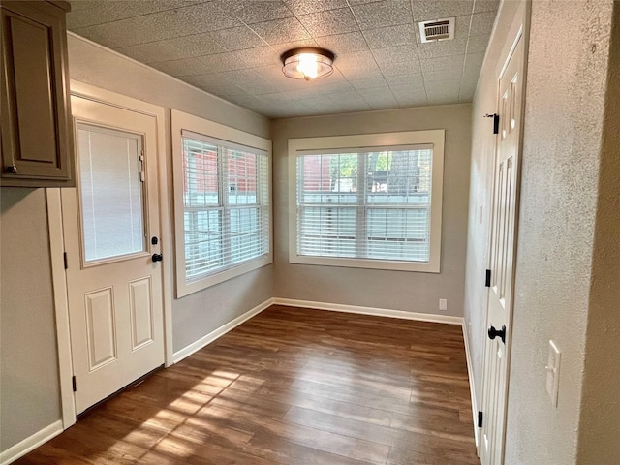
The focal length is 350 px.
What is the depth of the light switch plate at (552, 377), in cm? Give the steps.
Endpoints: (554, 342), (550, 401)
Real size ≈ 12.9 cm
Size in pixels = √((554 − 550)² + (401 − 342)²) = 59 px
Distance from the camera = focal length × real size / size in pixels = 350 × 12.9 / 59 = 76.5 cm
